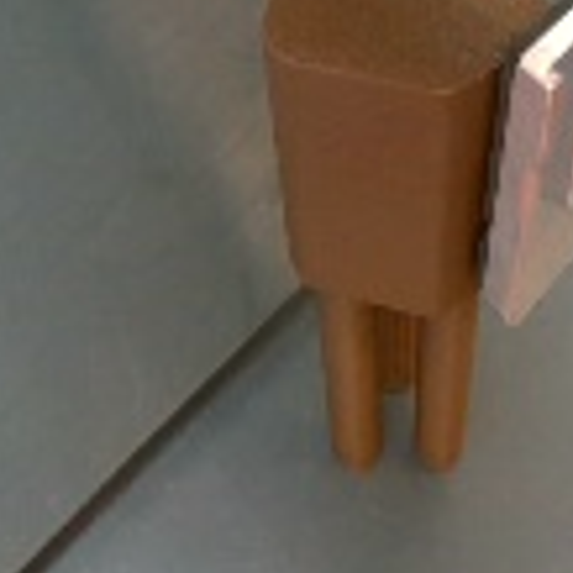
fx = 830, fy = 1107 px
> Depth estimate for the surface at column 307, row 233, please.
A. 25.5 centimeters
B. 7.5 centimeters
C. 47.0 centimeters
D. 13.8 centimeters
D.
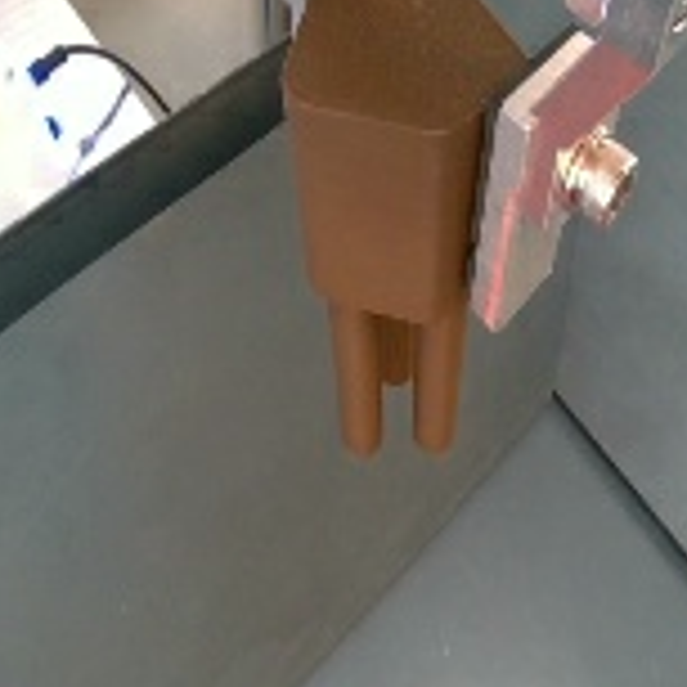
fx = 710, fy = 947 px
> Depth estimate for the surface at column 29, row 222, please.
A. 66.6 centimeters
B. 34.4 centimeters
B.
